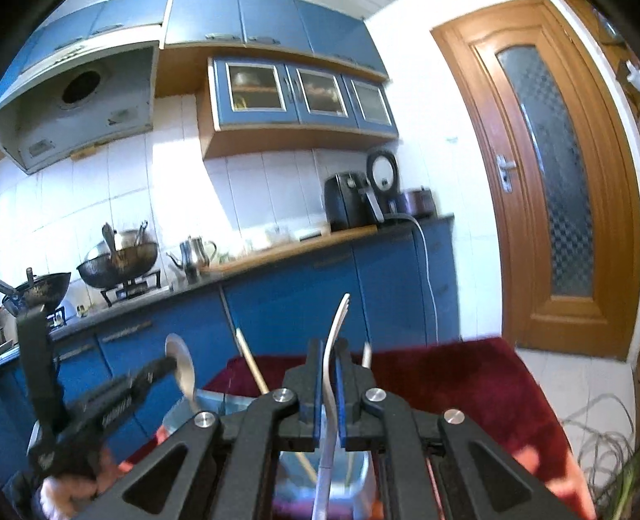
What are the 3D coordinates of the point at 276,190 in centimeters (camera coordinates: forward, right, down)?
(128.5, -22.4, -36.5)

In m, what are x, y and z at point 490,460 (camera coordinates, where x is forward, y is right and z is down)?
(0.041, 0.046, 0.053)

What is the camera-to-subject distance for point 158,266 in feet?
3.107

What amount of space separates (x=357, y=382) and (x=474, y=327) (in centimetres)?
157.1

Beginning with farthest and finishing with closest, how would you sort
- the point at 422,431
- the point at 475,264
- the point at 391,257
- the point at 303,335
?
the point at 475,264 > the point at 391,257 > the point at 303,335 > the point at 422,431

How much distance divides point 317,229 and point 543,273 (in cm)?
113.2

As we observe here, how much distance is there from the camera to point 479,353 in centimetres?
33.9

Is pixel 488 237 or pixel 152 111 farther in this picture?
pixel 488 237

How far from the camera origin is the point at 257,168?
1.226m

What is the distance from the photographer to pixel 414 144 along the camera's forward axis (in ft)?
4.458

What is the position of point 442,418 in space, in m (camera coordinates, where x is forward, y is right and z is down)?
(0.060, 0.037, 0.047)

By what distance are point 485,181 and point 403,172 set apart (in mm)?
541

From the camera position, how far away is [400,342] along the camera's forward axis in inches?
40.99

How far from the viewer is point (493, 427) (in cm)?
18.9

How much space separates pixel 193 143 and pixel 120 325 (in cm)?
92.7

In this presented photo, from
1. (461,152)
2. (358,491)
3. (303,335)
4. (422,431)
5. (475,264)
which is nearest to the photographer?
(422,431)

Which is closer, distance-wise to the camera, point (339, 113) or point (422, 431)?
point (422, 431)

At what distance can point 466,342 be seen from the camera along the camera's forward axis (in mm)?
389

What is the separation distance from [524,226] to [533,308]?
424mm

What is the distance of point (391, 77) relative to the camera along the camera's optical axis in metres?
1.296

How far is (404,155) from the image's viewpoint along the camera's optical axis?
4.713 ft

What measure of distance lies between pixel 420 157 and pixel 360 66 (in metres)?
0.659

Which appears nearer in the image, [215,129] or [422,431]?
[422,431]
